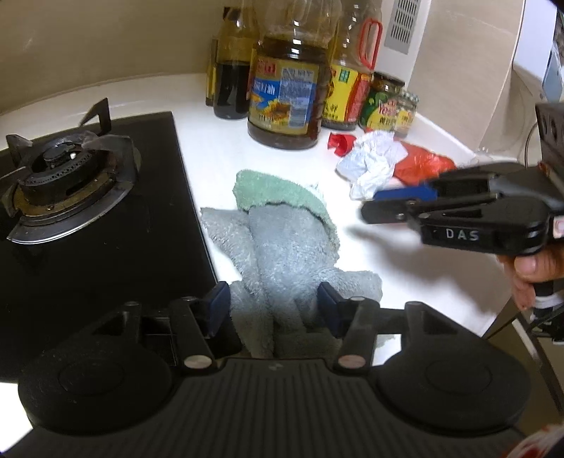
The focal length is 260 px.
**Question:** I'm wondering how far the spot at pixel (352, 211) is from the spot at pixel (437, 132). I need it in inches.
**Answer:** Measured point to point, the spot at pixel (437, 132) and the spot at pixel (352, 211) are 13.9in apart.

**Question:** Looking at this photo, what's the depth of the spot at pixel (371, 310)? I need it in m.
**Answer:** Looking through the camera, the spot at pixel (371, 310) is about 0.092m away.

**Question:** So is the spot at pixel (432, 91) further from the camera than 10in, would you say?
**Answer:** Yes.

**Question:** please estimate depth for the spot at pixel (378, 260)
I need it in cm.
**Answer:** From where the picture was taken, the spot at pixel (378, 260) is about 23.9cm away.

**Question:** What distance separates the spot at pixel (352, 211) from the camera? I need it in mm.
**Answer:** Along the camera's viewing axis, the spot at pixel (352, 211) is 285mm out.

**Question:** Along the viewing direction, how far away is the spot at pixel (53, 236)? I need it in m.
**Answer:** The spot at pixel (53, 236) is at a depth of 0.184m.

